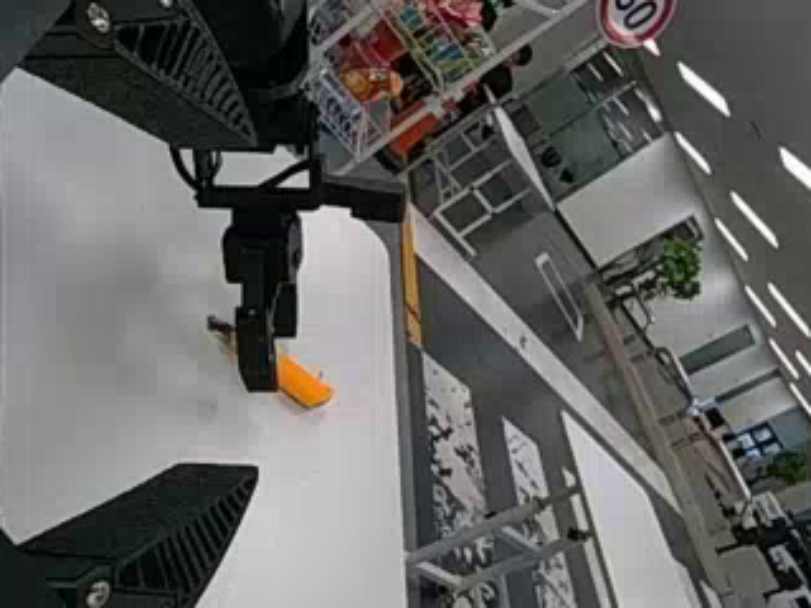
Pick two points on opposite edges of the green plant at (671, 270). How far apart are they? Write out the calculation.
Physical span ≈ 78.3 cm
Opposite edges: (670, 294), (673, 238)
Span in pixels = √((673 - 670)² + (294 - 238)²) = 56 px
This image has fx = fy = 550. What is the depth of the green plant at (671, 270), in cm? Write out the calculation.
Distance = focal length · physical span / span in pixels = 550 · 78.3 / 56 = 769.0 cm
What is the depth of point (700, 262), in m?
7.82
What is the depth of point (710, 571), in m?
5.44
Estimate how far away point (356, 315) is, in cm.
77.4
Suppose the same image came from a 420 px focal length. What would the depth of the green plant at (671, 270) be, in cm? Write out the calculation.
Distance = focal length · physical span / span in pixels = 420 · 78.3 / 56 = 587.2 cm
